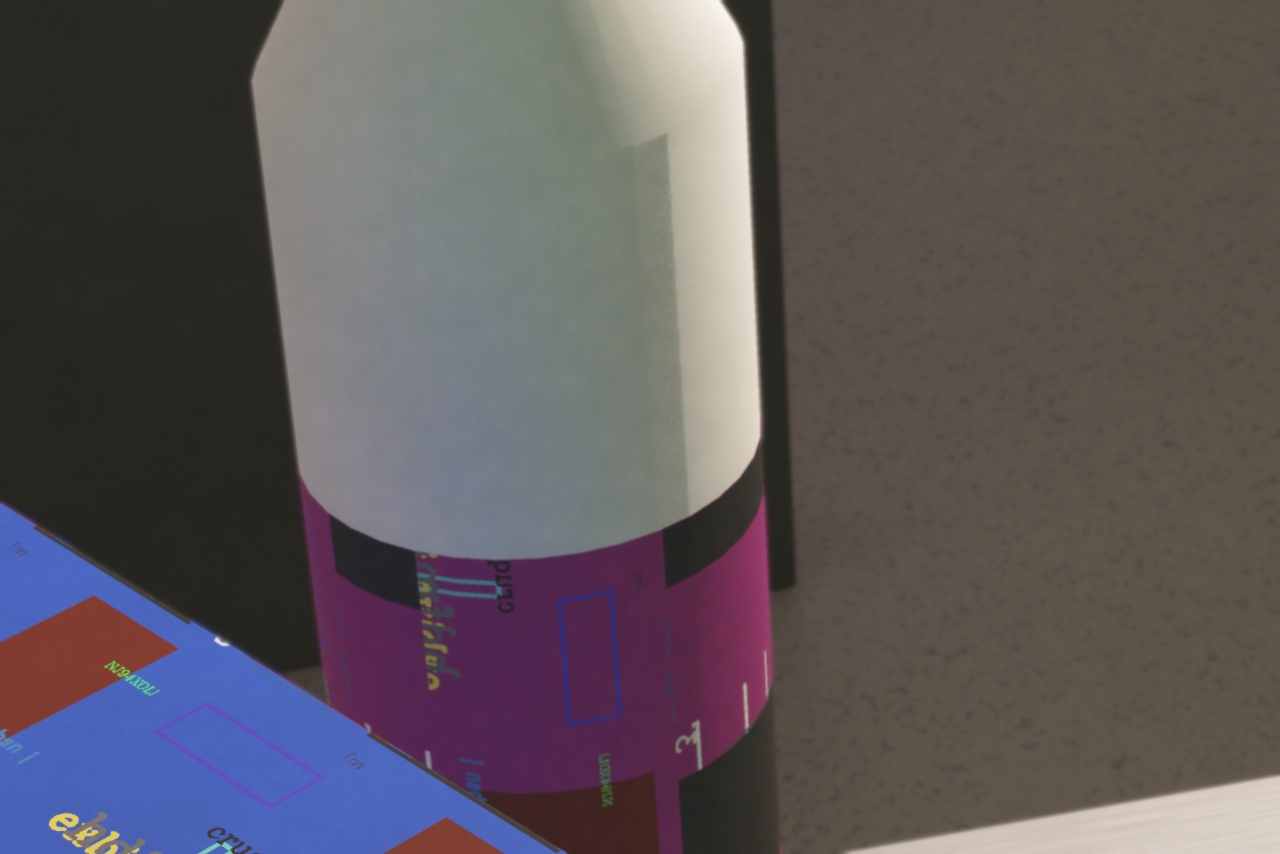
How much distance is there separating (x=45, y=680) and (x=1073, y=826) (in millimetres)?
367

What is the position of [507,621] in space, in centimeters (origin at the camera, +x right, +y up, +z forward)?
(-2.4, -3.5, 66.3)

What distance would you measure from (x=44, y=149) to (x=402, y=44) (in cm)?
127.8

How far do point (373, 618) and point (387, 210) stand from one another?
89 millimetres

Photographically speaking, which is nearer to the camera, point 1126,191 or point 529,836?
point 529,836

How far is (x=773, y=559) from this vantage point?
6.837 feet

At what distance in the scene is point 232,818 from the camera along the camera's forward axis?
1.607 feet

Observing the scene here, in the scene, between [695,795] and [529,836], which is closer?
[529,836]

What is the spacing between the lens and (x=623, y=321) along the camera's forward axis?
0.64m

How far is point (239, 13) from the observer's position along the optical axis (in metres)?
1.85

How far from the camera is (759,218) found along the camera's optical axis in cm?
197.4

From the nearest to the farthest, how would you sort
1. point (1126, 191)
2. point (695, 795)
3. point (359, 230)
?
point (359, 230) < point (695, 795) < point (1126, 191)

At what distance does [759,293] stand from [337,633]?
1317 millimetres

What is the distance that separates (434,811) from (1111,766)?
147.8 centimetres

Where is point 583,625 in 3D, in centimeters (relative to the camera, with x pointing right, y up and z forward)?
(-1.0, -3.6, 66.5)

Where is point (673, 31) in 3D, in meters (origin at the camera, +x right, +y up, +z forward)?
(0.006, 0.068, 0.631)

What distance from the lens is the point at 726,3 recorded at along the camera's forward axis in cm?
190.7

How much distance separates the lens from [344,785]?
1.623 ft

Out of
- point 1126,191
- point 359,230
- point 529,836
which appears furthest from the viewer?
point 1126,191

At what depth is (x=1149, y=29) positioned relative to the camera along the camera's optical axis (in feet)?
8.95

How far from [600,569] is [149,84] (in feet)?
4.07

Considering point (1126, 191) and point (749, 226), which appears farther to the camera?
point (1126, 191)

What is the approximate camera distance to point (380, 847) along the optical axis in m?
0.48
